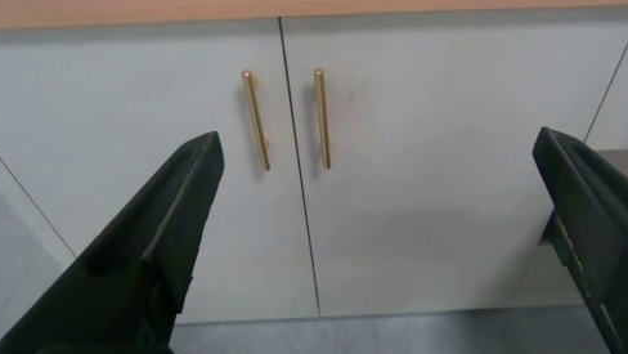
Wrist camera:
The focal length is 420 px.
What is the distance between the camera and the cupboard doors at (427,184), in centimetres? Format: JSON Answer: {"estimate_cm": 60.5}
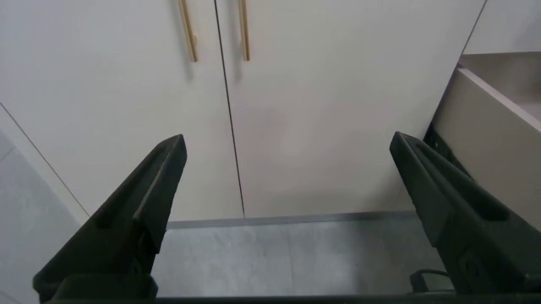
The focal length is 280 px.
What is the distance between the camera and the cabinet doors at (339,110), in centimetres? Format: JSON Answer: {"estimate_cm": 51.8}
